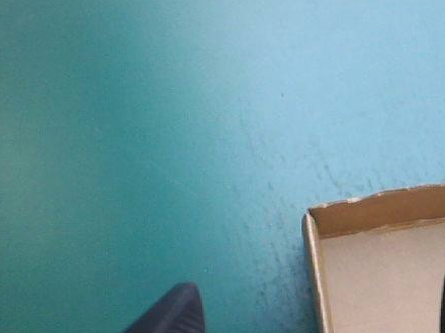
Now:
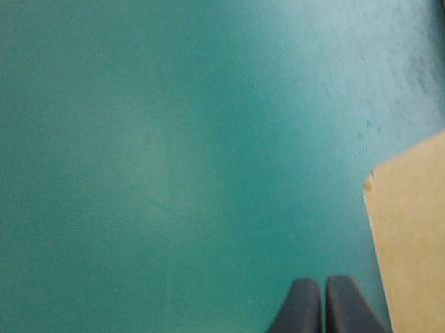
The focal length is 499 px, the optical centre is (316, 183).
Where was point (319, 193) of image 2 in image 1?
out of view
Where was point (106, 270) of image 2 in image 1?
out of view
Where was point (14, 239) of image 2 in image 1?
out of view
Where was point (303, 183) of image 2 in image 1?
out of view
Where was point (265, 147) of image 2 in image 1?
out of view
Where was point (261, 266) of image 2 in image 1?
out of view
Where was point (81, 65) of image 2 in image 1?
out of view
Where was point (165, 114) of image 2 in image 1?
out of view
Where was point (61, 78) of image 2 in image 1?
out of view
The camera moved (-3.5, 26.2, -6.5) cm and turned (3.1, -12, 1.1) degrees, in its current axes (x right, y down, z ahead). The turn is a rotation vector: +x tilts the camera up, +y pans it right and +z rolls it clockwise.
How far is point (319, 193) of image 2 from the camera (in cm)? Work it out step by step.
Same point in image 1: out of view, so can't triangulate
Depth by eye ≈ 38.8 cm
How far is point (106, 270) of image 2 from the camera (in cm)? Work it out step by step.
Same point in image 1: out of view, so can't triangulate
Depth by eye ≈ 40.1 cm
